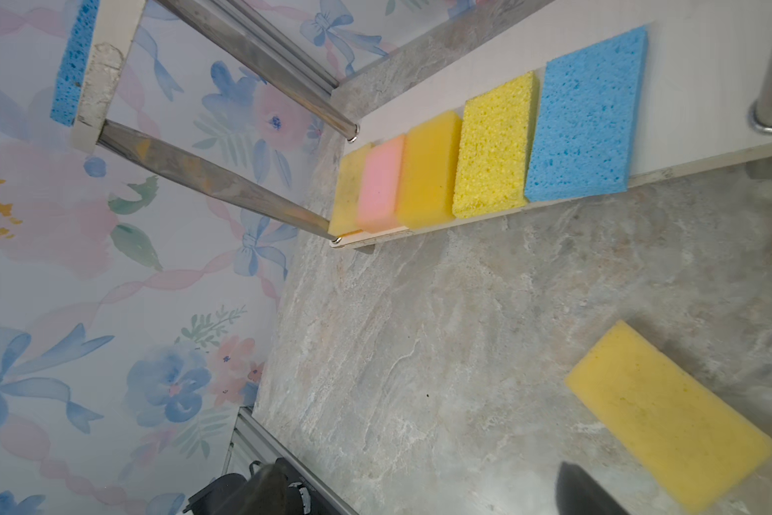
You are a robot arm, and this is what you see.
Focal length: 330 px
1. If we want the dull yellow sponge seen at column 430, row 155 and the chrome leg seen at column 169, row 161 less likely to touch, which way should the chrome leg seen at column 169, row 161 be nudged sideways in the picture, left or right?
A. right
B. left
B
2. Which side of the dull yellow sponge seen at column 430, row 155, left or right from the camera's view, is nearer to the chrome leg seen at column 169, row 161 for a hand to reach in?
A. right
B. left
B
